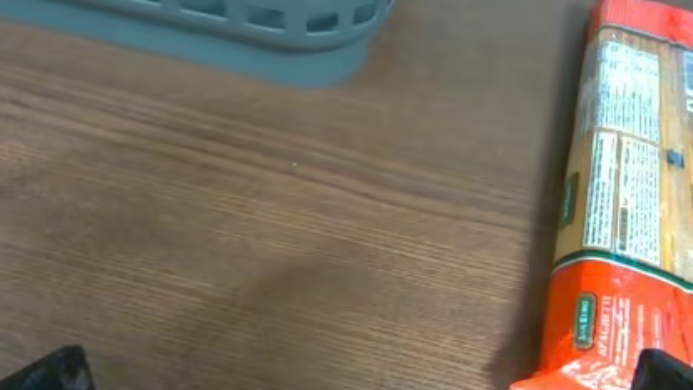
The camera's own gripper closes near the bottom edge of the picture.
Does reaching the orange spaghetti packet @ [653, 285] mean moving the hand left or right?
I'd say right.
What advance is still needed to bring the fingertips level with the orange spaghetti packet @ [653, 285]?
About 10.7 cm, forward only.
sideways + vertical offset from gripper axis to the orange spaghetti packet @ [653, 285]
It's 11.5 cm right and 5.8 cm down in the gripper's frame.
